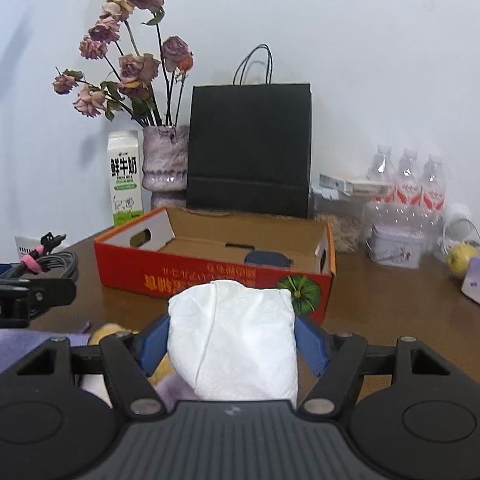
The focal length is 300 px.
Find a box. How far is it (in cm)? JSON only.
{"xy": [193, 277], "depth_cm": 35.8}
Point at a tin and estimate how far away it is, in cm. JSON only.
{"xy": [396, 248], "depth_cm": 49.5}
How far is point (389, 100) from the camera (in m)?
0.52
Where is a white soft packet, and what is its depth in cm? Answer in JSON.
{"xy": [228, 305], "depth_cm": 12.8}
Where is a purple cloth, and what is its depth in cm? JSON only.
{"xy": [15, 349], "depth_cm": 24.6}
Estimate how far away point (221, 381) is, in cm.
10.5
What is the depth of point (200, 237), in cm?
59.0
